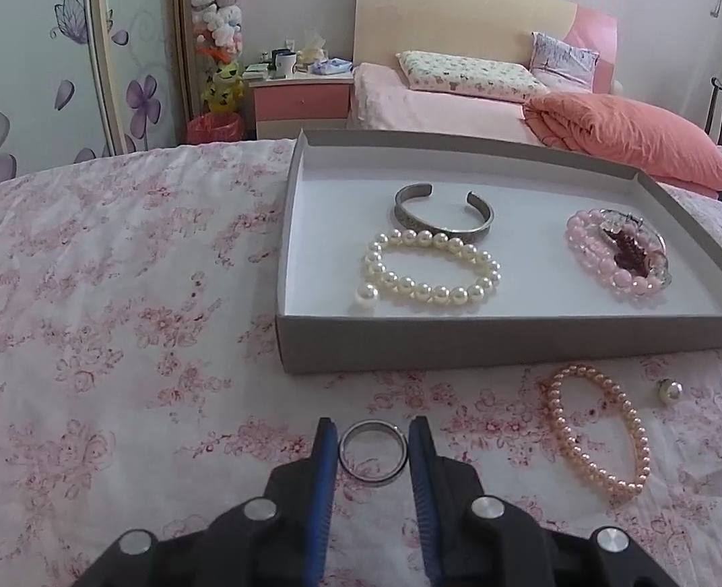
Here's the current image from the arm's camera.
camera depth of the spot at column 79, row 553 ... 106 mm
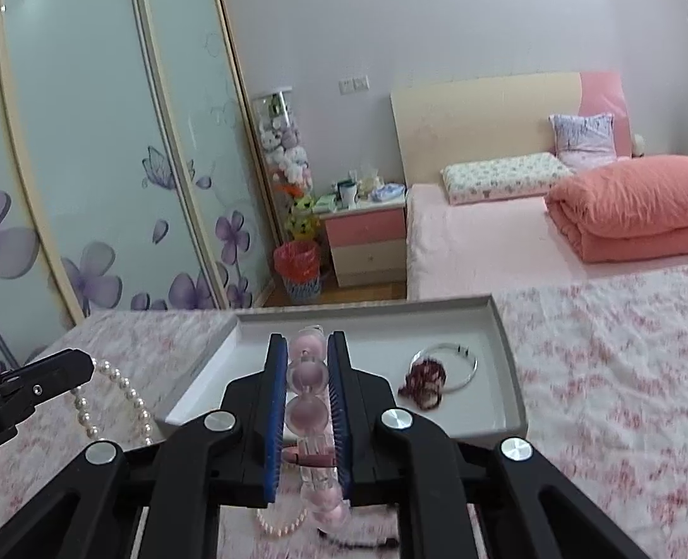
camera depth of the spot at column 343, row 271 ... 2213 mm
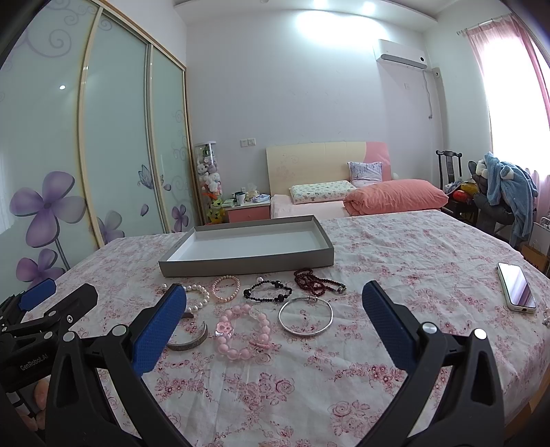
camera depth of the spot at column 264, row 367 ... 178 mm
